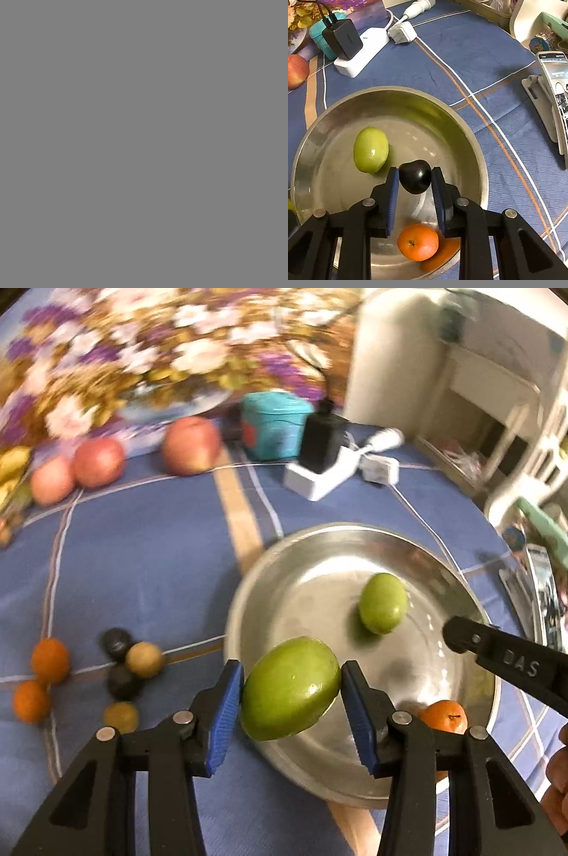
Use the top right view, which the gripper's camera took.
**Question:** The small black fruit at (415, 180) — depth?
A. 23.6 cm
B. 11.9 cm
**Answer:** B

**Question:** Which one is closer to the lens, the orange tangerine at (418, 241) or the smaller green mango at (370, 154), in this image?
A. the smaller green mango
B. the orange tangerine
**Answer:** B

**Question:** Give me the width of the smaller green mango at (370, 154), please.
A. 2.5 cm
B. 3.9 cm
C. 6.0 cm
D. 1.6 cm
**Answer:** B

